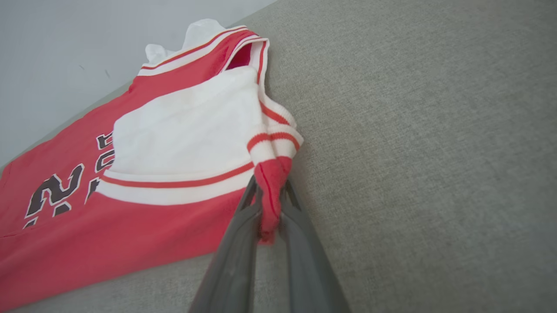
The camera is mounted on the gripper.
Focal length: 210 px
Question: Along the viewing direction, how far away is the garment at 174,138 (cm)?
Answer: 15.9 cm

Question: I'm trying to figure out if pixel 436,146 or pixel 163,249 is closer to the camera. Which?
Answer: pixel 436,146

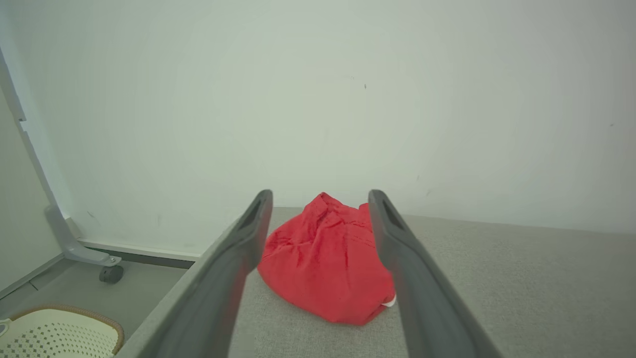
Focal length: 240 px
Question: Along the viewing direction, how far away is pixel 205,277 (cm)?
Answer: 6.6 cm

Question: I'm trying to figure out if the pale wall at 318,99 or the garment at 322,261 is closer to the camera. Which?
Answer: the garment

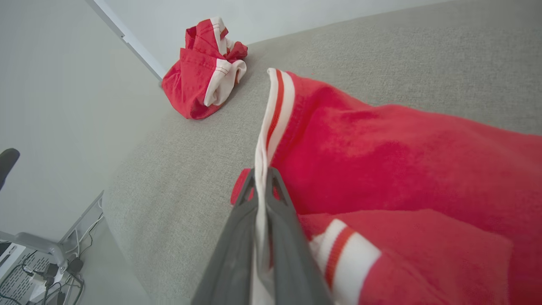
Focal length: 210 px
Question: Along the viewing direction, how far away is pixel 228,29 (cm)?
Answer: 62.4 cm

Question: I'm trying to figure out if the floor at 104,262 or pixel 335,25 is closer to the camera. Which?
Answer: pixel 335,25

